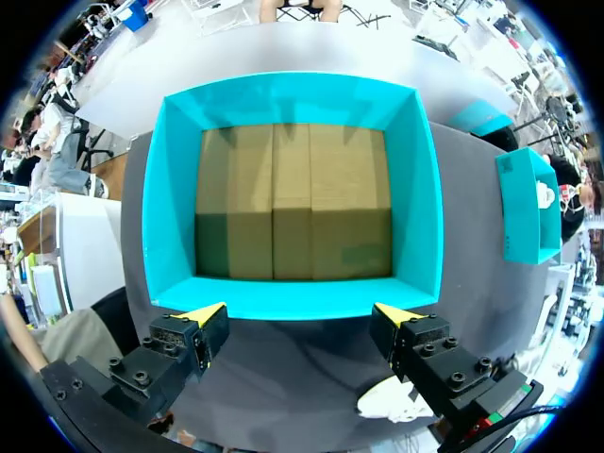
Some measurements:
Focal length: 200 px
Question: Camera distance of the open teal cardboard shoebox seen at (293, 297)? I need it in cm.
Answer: 24.8 centimeters

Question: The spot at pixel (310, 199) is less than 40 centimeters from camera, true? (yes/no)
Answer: yes

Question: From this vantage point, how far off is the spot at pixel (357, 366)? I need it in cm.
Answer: 34.1 centimeters

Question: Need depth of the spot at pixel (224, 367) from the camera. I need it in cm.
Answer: 33.7 centimeters

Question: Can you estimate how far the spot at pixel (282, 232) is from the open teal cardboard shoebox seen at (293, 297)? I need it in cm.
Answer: 11.9 centimeters

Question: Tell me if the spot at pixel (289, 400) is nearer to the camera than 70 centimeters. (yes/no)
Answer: yes

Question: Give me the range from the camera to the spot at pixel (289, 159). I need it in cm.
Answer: 32.9 centimeters

